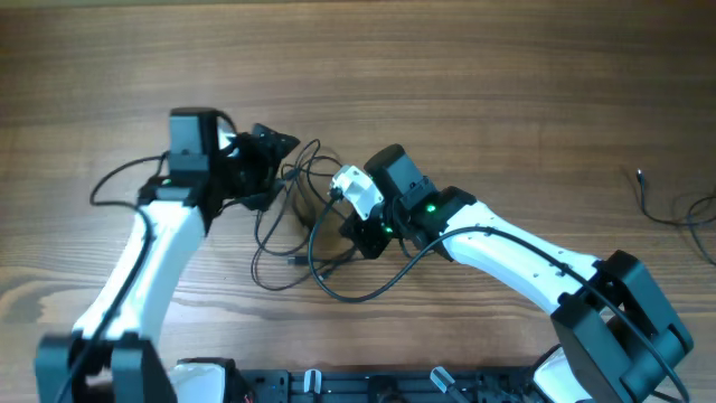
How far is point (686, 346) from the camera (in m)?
0.449
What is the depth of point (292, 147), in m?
0.748
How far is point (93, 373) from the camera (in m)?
0.452
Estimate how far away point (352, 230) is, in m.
0.733
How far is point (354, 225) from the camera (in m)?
0.736
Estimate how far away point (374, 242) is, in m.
0.754
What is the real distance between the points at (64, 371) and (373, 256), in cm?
43.0
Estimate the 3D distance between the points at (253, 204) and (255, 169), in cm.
5.7
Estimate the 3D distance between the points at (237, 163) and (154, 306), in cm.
26.9
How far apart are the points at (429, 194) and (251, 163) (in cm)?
25.0
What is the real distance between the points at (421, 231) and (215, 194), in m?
0.250
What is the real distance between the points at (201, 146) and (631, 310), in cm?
49.9
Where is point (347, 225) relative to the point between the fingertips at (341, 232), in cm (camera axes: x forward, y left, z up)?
-4.9, -1.0, 1.3
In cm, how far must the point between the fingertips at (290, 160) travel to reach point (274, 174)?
8.7
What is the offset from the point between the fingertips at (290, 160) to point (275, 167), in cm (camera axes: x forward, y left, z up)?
-9.1, 0.9, -1.7
